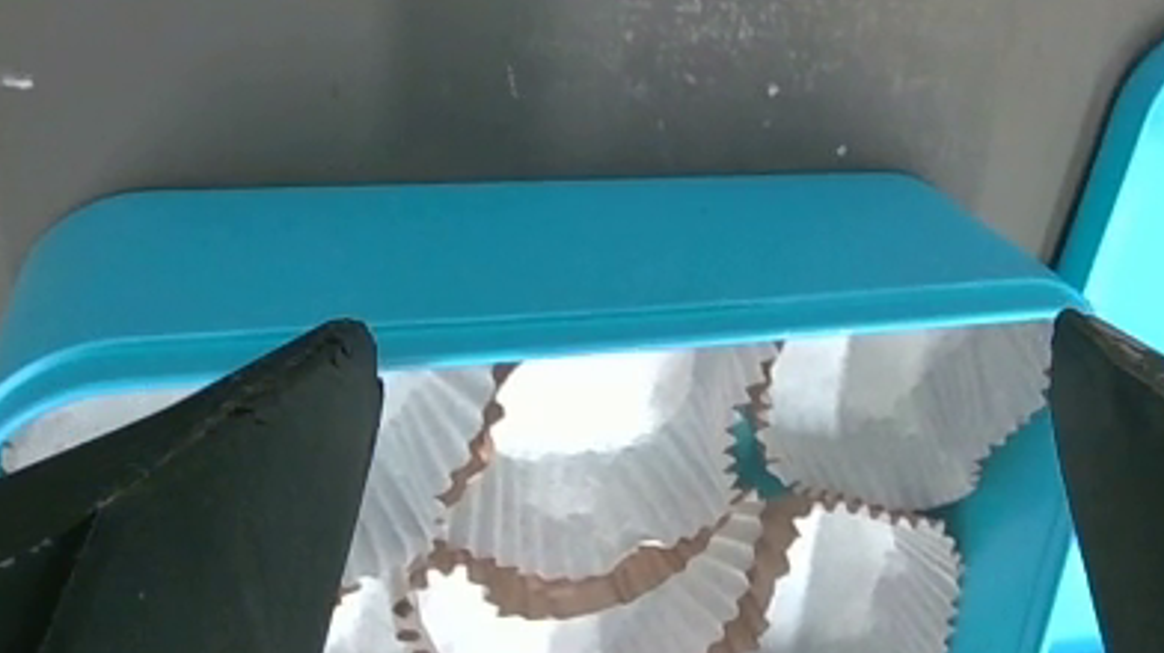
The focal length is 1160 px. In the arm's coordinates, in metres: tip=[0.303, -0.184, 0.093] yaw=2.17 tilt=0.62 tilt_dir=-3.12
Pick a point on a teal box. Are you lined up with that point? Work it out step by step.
Teal box: at (541, 259)
Spot straight below the gripper: (588, 196)
Error right in the image ≈ -0.012 m
Error up in the image ≈ -0.004 m
Image right, in the arm's axes = (cos(yaw), sin(yaw)) = (cos(2.17), sin(2.17)) = (-0.564, 0.826)
Image up, in the arm's axes = (-sin(yaw), cos(yaw)) = (-0.826, -0.564)
Move = error right × image right + error up × image up = -0.012 × (-0.564, 0.826) + (-0.004) × (-0.826, -0.564) = (0.010, -0.008) m
Goal = tip + move = (0.303, -0.184) + (0.010, -0.008) = (0.313, -0.192) m
Length of the move = √(0.010² + (-0.008)²) = 0.013 m
Lined up (within 0.02 m)? 0.013 < 0.02, so yes
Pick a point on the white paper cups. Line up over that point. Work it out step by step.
White paper cups: at (630, 565)
Spot straight below the gripper: (588, 196)
Error right in the image ≈ 0.004 m
Error up in the image ≈ -0.075 m
Image right, in the arm's axes = (cos(yaw), sin(yaw)) = (cos(2.17), sin(2.17)) = (-0.564, 0.826)
Image up, in the arm's axes = (-sin(yaw), cos(yaw)) = (-0.826, -0.564)
Move = error right × image right + error up × image up = 0.004 × (-0.564, 0.826) + (-0.075) × (-0.826, -0.564) = (0.060, 0.046) m
Goal = tip + move = (0.303, -0.184) + (0.060, 0.046) = (0.363, -0.138) m
Length of the move = √(0.060² + 0.046²) = 0.076 m
Already lined up (within 0.02 m)? 0.076 ≥ 0.02, so no
